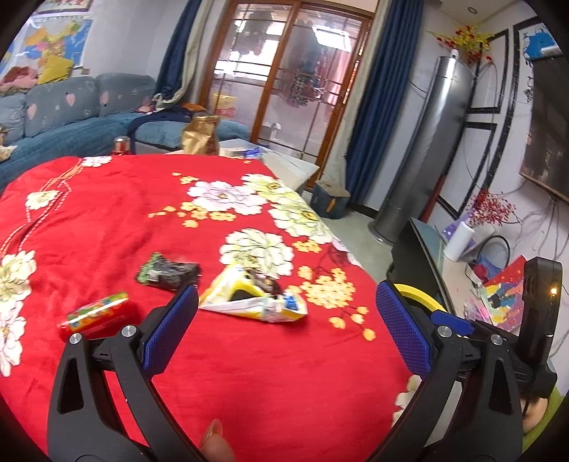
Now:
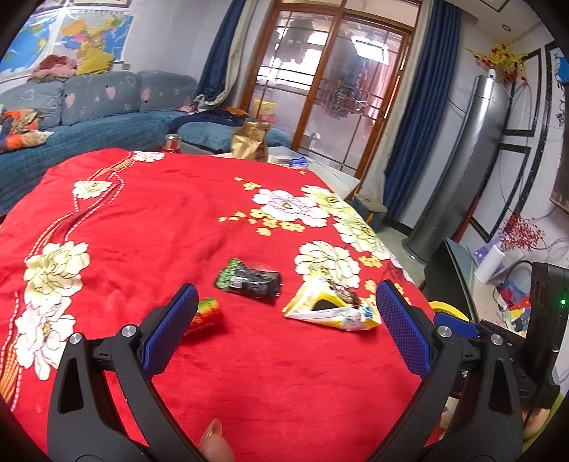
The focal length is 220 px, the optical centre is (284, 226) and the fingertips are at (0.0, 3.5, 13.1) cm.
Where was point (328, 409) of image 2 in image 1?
[244, 408]
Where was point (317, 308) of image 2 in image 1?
[234, 299]
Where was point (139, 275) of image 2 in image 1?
[73, 276]
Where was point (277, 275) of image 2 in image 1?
[195, 267]
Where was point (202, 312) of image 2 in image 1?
[114, 305]
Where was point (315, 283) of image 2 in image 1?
[231, 272]
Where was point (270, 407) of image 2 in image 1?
[181, 401]
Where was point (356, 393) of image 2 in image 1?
[278, 391]
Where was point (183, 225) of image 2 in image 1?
[114, 224]
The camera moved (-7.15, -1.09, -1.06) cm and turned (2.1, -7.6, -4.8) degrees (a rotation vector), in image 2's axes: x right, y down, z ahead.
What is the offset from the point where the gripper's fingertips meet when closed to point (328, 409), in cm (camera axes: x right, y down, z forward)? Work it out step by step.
Same point in image 1: (244, 408)
Lens distortion: too large to triangulate
Estimated depth: about 14.9 cm
Right of the camera: about 4.2 cm
Down from the camera: about 17.3 cm
From the fingertips = (right, down, depth) - fingertips = (4.2, 17.3, 14.9) - (0.0, 3.5, 13.1) = (4.2, 13.8, 1.8) cm
Is that point where the fingertips would close? no
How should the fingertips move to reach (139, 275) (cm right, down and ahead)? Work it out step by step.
Same point in image 1: (73, 276)
Lens distortion: too large to triangulate
Estimated depth: about 21.2 cm
Right of the camera: about -17.0 cm
Down from the camera: about 5.8 cm
From the fingertips = (right, down, depth) - fingertips = (-17.0, 5.8, 21.2) - (0.0, 3.5, 13.1) = (-17.0, 2.3, 8.1) cm
Is that point where the fingertips would close? no
